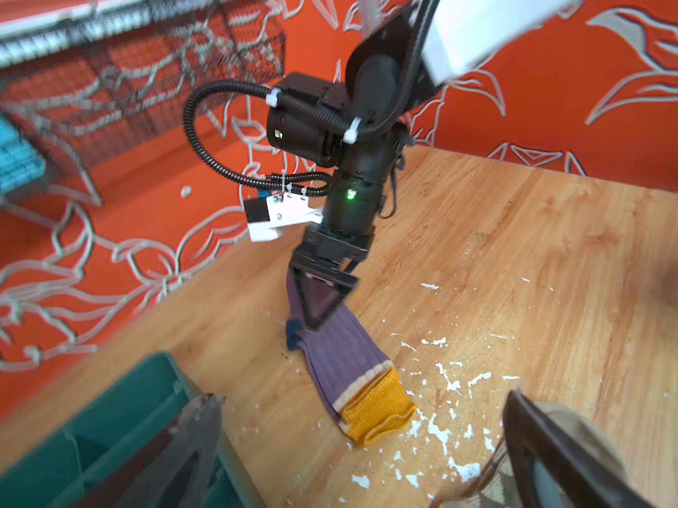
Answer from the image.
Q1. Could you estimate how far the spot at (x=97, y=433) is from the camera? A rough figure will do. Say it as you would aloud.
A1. thirty-seven centimetres

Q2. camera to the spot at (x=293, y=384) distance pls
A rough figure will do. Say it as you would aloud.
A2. forty centimetres

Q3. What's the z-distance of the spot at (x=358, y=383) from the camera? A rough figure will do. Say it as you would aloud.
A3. thirty-seven centimetres

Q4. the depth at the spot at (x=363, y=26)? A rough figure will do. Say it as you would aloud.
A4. seventy-two centimetres

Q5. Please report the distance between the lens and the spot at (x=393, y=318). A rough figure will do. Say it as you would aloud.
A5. forty-three centimetres

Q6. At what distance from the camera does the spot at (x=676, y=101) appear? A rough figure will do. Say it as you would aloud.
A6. forty-three centimetres

